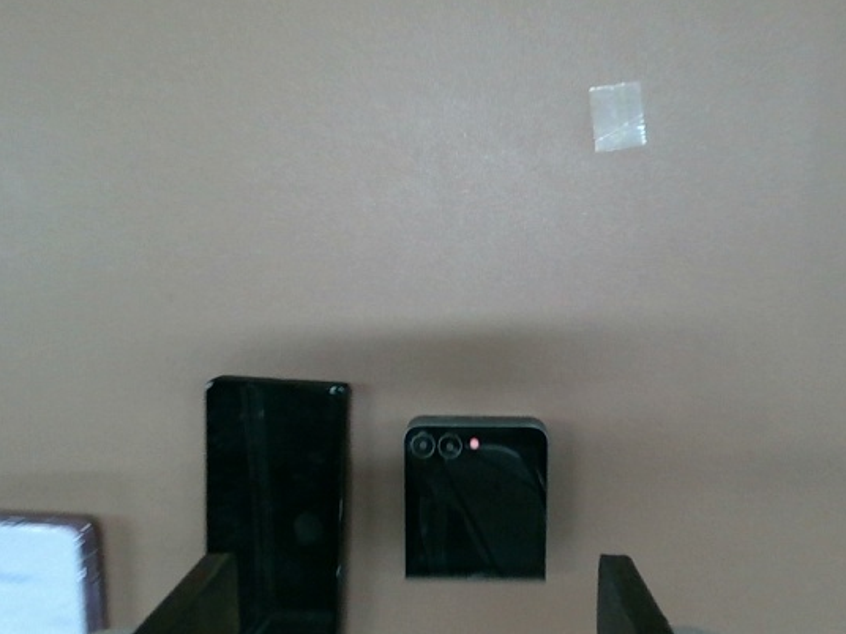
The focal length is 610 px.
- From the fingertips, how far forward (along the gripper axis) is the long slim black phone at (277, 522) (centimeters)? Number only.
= 14.5
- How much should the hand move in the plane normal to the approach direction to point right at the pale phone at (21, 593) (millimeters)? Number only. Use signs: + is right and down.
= (-216, 84)
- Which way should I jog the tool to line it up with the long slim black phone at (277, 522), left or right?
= left
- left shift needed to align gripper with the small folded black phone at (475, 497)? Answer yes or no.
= no
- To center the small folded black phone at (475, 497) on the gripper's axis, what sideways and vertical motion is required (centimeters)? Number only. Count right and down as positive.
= (2.0, 2.7)
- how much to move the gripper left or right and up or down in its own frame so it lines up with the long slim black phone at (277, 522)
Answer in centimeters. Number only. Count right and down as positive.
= (-8.2, 4.6)
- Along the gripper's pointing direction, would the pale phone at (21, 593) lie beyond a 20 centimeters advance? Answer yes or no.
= no
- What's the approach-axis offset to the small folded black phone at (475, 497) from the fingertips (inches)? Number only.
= 5.2
